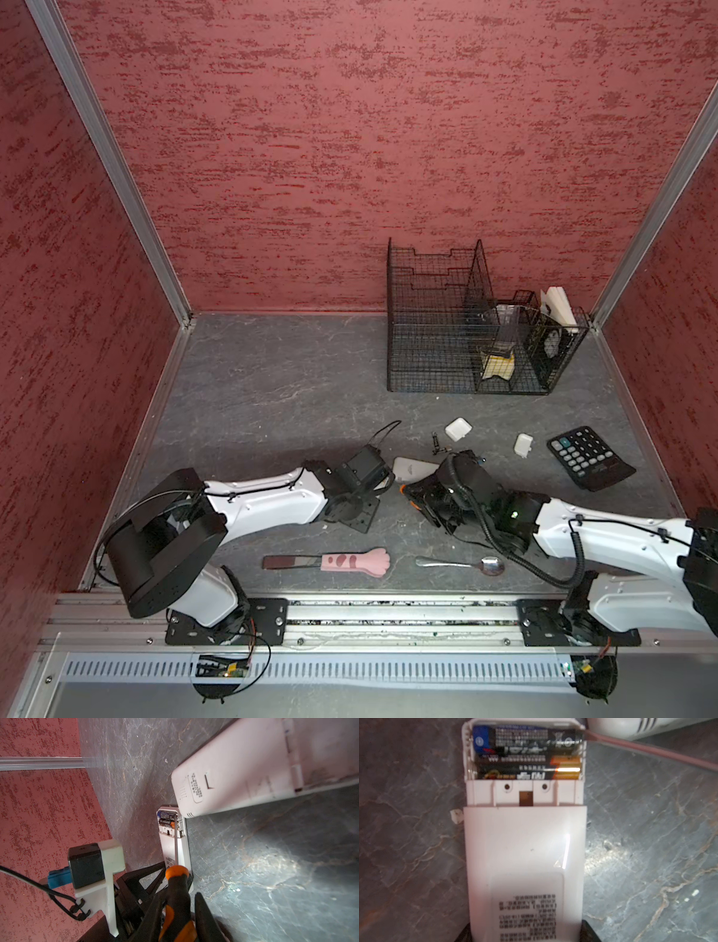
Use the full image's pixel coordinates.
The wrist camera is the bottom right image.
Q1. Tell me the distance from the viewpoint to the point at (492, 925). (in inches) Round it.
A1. around 3 in

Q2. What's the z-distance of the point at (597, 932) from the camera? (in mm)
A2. around 104 mm

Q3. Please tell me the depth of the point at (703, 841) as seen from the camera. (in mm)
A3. around 104 mm

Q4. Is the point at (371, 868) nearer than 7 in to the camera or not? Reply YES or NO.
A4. YES

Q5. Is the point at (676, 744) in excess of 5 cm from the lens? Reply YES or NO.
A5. YES

